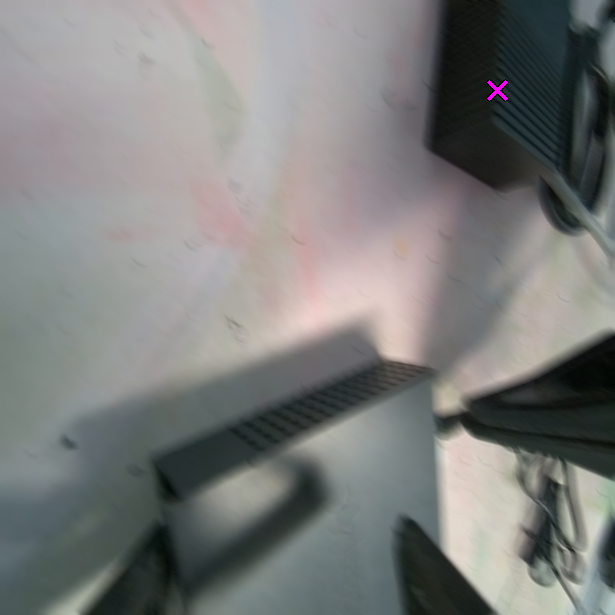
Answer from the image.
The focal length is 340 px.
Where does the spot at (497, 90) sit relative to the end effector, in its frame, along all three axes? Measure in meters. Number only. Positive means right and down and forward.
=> (+0.086, -0.108, +0.099)
